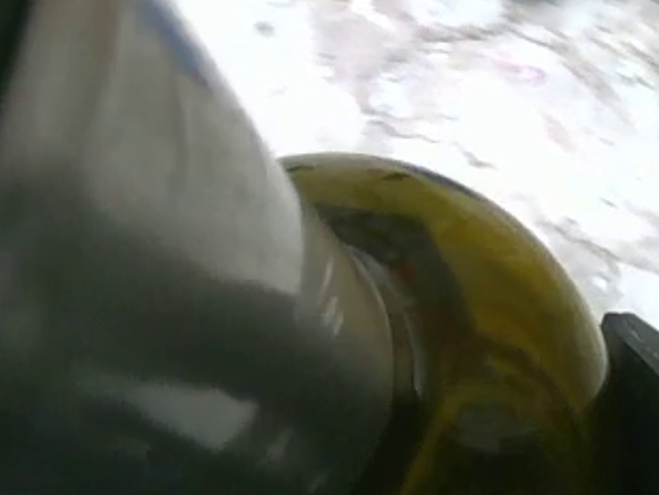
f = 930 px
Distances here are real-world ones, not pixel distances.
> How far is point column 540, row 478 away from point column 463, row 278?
approx. 1.0 in
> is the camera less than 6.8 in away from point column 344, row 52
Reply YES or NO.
NO
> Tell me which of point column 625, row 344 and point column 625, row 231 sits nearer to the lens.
point column 625, row 344
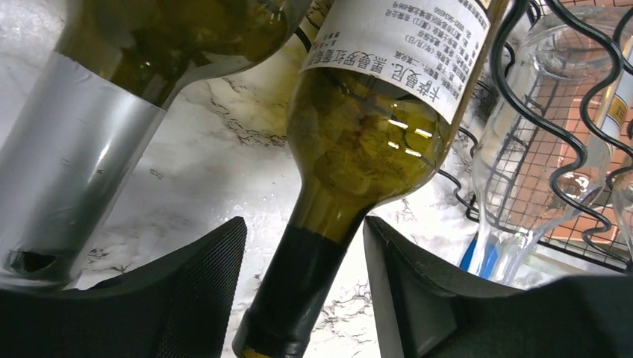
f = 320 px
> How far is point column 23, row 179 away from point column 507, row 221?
approx. 11.3 in
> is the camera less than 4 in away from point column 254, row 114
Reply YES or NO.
NO
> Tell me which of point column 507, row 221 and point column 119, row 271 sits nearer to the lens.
point column 119, row 271
